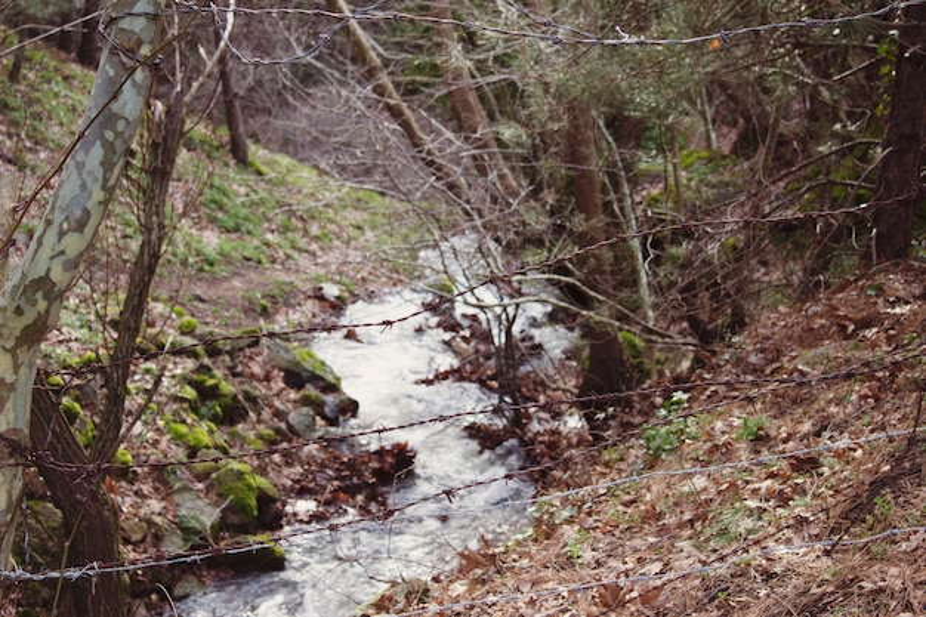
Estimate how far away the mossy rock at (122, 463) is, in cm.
723.2
